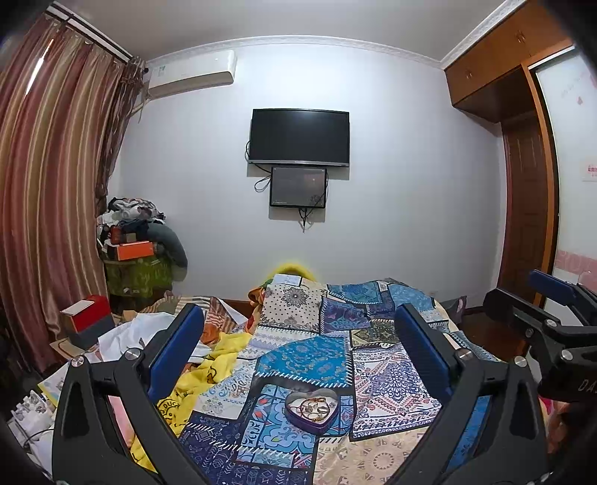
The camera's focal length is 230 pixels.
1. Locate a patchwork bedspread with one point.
(302,358)
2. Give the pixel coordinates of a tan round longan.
Not in the image
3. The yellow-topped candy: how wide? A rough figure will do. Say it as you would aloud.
Not visible
